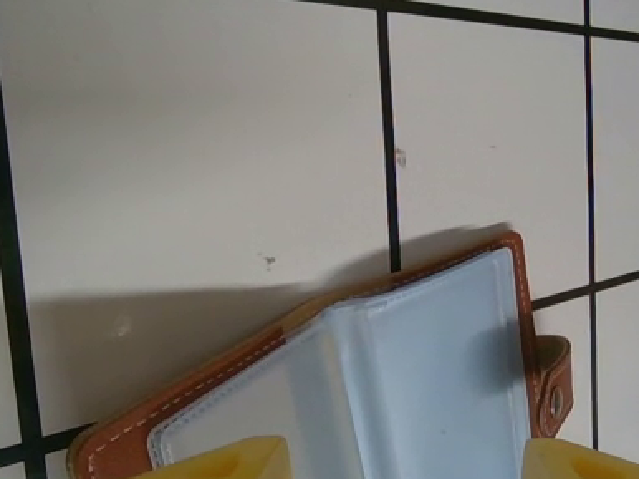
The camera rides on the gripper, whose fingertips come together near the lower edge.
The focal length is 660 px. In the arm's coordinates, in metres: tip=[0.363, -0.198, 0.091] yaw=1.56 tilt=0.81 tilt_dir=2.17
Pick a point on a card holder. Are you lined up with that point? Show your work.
Card holder: at (406, 387)
Where the gripper would land if it went straight down: (209, 378)
Offset right in the image ≈ 0.061 m
Offset up in the image ≈ -0.013 m
Image right, in the arm's axes = (cos(yaw), sin(yaw)) = (cos(1.56), sin(1.56)) = (0.011, 1.000)
Image up, in the arm's axes = (-sin(yaw), cos(yaw)) = (-1.000, 0.011)
Move = offset right * image right + offset up * image up = 0.061 * (0.011, 1.000) + (-0.013) * (-1.000, 0.011) = (0.014, 0.061) m
Goal = tip + move = (0.363, -0.198) + (0.014, 0.061) = (0.377, -0.137) m
Distance to move = sqrt(0.014^2 + 0.061^2) = 0.063 m
Lined up (within 0.02 m)? 0.063 >= 0.02, so no
